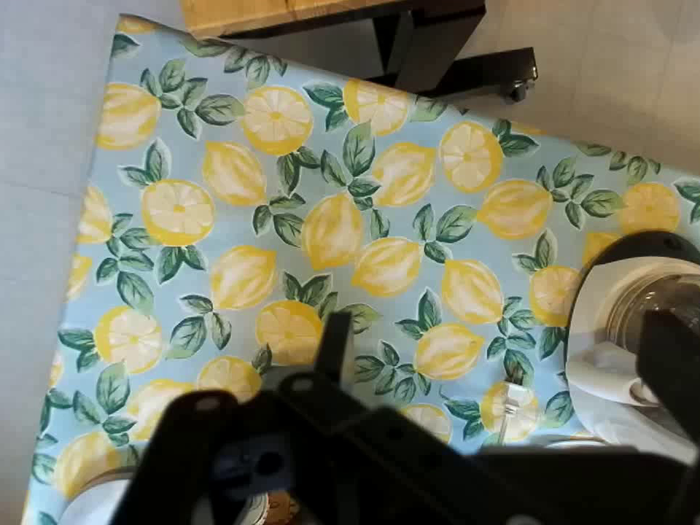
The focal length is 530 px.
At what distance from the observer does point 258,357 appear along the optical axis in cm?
63.1

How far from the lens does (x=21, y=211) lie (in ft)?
4.39

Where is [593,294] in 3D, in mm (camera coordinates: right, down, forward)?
(277, 36, 586)

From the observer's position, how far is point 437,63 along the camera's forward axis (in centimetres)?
83.0

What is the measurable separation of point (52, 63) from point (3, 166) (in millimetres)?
268

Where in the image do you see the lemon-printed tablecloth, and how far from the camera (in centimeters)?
[387,265], 61.9 centimeters

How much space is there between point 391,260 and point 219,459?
1.730 ft

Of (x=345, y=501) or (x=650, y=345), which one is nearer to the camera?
(x=345, y=501)

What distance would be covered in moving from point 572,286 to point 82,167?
1.17 metres

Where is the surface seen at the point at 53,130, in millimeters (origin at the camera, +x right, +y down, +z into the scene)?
(-689, -310, 1326)

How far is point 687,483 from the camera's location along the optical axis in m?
0.07

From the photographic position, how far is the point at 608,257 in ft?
1.95

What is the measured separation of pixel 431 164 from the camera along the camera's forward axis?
0.61 metres

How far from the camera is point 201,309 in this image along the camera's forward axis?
0.62 metres

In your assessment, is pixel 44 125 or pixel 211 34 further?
pixel 44 125

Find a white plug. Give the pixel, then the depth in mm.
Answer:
[514,397], 627 mm

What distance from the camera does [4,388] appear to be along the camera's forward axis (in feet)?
4.50

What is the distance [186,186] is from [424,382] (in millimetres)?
352

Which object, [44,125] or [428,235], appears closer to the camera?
[428,235]
